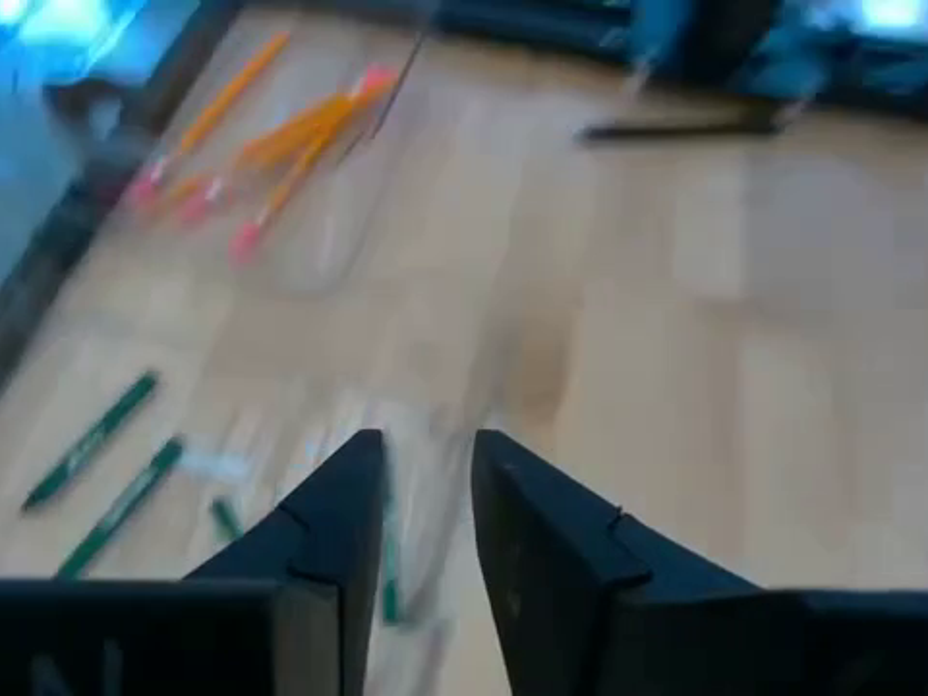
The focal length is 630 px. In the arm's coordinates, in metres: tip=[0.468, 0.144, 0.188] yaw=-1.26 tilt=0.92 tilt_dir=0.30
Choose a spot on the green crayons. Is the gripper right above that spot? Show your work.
Green crayons: at (95, 439)
Spot straight below the gripper: (391, 636)
Gap right in the image: about -0.148 m
Gap up in the image: about 0.089 m
Image right, in the arm's axes = (cos(yaw), sin(yaw)) = (cos(-1.26), sin(-1.26)) = (0.306, -0.952)
Image up, in the arm's axes = (-sin(yaw), cos(yaw)) = (0.952, 0.306)
Move = gap right * image right + gap up * image up = -0.148 * (0.306, -0.952) + 0.089 * (0.952, 0.306) = (0.039, 0.168) m
Goal = tip + move = (0.468, 0.144) + (0.039, 0.168) = (0.507, 0.312) m
Length of the move = sqrt(0.039^2 + 0.168^2) = 0.172 m
Lined up (within 0.02 m)? 0.172 >= 0.02, so no
